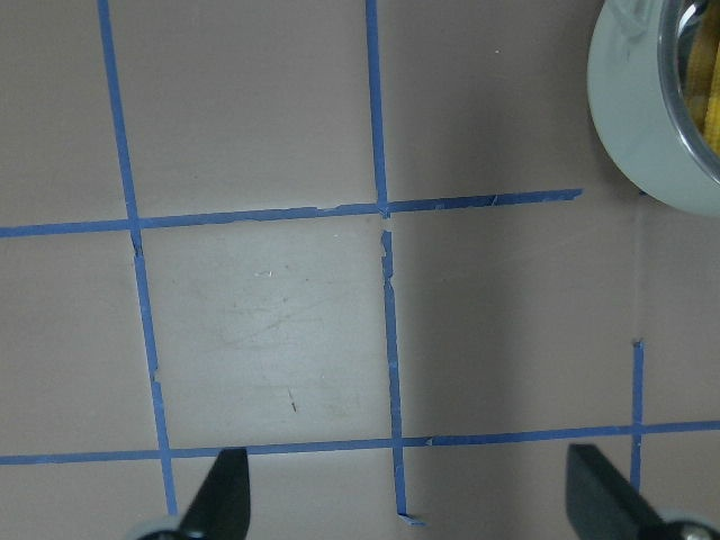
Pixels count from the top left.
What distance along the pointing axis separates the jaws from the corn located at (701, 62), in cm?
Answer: 28.5
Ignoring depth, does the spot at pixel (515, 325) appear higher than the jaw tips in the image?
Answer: yes
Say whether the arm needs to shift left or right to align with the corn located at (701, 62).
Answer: right
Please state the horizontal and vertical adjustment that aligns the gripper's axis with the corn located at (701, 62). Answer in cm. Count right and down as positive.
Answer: [26.5, -20.0]
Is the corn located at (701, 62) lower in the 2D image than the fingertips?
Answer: no
